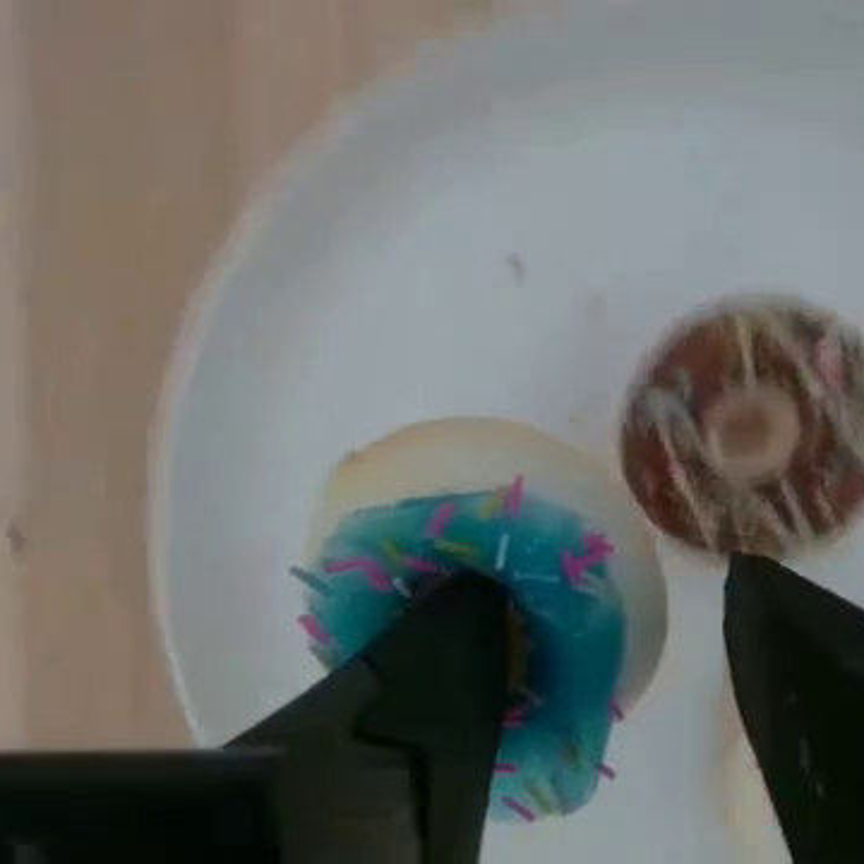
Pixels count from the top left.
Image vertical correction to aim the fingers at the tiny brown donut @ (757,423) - Up.
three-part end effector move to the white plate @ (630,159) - Right 0.7 cm, up 5.5 cm, forward 5.7 cm.
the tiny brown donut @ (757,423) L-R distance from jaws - Right 2.8 cm.
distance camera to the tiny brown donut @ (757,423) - 13.4 cm.
